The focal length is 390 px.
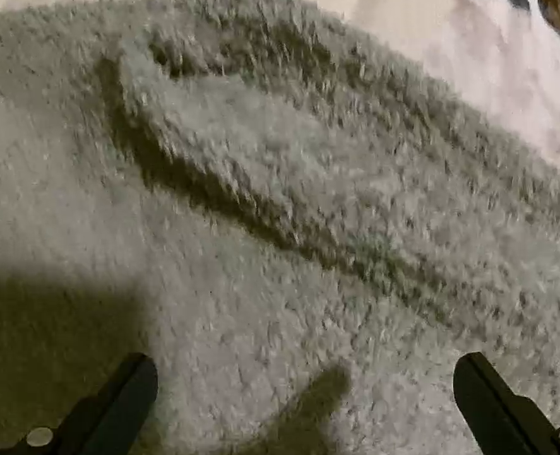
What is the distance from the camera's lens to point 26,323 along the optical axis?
0.134m

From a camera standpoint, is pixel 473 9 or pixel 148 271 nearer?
pixel 148 271

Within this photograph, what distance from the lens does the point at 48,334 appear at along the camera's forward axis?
5.33 inches

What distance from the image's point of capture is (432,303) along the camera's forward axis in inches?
6.36

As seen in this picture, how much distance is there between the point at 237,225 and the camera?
156 millimetres

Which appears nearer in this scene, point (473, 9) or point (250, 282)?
point (250, 282)

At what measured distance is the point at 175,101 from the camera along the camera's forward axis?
14.5cm

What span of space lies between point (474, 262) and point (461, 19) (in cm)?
14.9

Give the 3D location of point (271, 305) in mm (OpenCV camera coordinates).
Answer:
(-4, 31, 154)

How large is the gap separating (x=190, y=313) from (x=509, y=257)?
5.93 inches

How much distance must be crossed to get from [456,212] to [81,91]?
6.94 inches

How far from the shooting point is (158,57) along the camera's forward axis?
0.481 ft

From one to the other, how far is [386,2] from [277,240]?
0.148 m

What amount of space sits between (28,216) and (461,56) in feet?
0.772

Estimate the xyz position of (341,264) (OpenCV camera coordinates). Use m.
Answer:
(0.026, 0.015, 0.159)

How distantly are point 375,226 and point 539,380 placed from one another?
0.133 m

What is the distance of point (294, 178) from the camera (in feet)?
0.495

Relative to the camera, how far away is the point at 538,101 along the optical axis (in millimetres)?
195

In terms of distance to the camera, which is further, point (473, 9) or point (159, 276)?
point (473, 9)

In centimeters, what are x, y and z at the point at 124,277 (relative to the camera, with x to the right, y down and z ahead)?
(-6.3, 1.9, 14.6)

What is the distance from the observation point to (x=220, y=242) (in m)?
0.154
